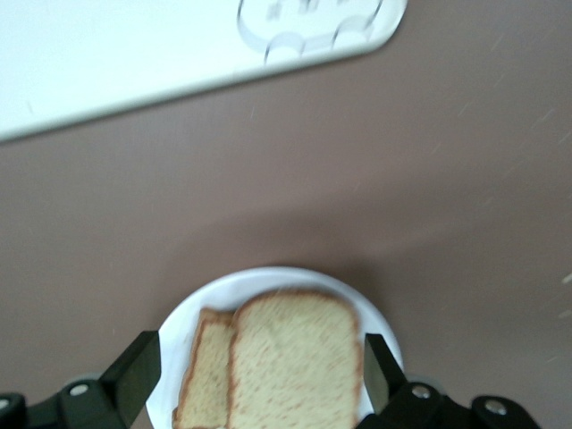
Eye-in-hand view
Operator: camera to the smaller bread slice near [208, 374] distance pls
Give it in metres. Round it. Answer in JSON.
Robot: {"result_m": 0.29}
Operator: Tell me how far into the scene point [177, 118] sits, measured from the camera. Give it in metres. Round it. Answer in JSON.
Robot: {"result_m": 0.29}
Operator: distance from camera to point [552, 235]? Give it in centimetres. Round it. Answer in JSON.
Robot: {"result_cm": 31}
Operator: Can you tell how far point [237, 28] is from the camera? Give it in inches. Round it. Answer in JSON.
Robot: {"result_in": 11}
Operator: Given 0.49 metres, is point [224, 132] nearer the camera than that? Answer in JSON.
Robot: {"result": true}
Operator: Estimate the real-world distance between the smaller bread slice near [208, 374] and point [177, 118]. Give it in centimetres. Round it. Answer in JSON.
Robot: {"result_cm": 22}
